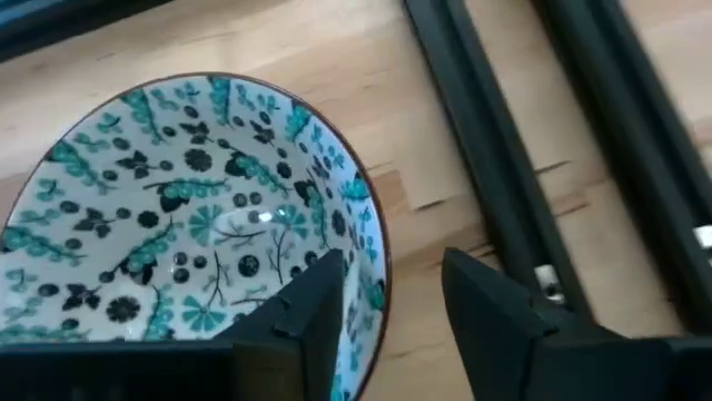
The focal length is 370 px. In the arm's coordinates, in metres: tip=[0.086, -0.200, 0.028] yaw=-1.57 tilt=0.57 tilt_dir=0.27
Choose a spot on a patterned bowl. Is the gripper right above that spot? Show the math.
Patterned bowl: pixel (201, 188)
Spot straight below the gripper: (407, 266)
Offset right in the picture: about -0.076 m
Offset up in the picture: about 0.029 m
Picture right, in the arm's axes = (cos(yaw), sin(yaw)) = (cos(-1.57), sin(-1.57)) = (0.001, -1.000)
Picture up, in the arm's axes = (-sin(yaw), cos(yaw)) = (1.000, 0.001)
Move = offset right * picture right + offset up * picture up = -0.076 * (0.001, -1.000) + 0.029 * (1.000, 0.001) = (0.029, 0.076) m
New position = tip + move = (0.086, -0.200) + (0.029, 0.076) = (0.115, -0.124) m
Length of the move = sqrt(0.029^2 + 0.076^2) = 0.081 m
Lined up (within 0.02 m)? 0.081 >= 0.02, so no
